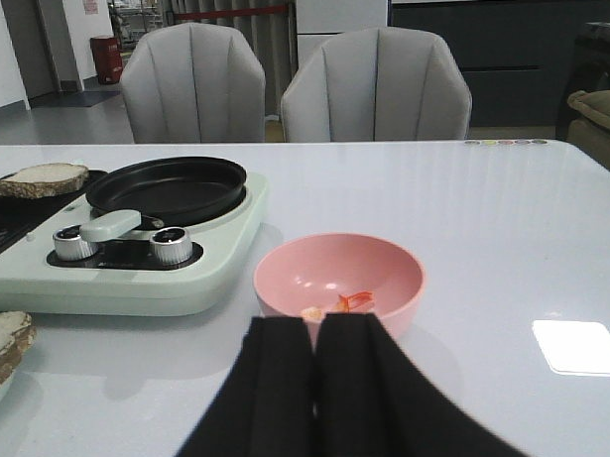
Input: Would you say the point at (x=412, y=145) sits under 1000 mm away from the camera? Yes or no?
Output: yes
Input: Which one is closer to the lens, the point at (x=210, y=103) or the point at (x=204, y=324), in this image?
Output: the point at (x=204, y=324)
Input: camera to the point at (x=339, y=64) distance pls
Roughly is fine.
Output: 1289 mm
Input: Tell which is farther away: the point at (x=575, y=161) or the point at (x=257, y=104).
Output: the point at (x=257, y=104)
